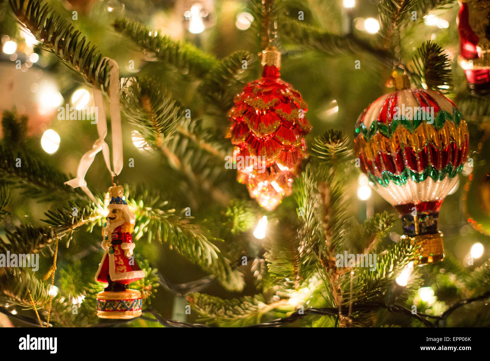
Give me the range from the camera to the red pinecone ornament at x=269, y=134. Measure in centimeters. 35.7 centimetres
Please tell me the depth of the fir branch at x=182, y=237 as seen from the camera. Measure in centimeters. 37.5 centimetres
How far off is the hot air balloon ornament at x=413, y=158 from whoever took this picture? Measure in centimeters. 35.2 centimetres
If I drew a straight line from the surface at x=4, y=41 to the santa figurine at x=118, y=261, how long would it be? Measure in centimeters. 21.2 centimetres
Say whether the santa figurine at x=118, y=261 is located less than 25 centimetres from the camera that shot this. no
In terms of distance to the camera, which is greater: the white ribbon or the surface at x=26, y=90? the surface at x=26, y=90
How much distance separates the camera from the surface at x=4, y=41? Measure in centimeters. 44.1 centimetres
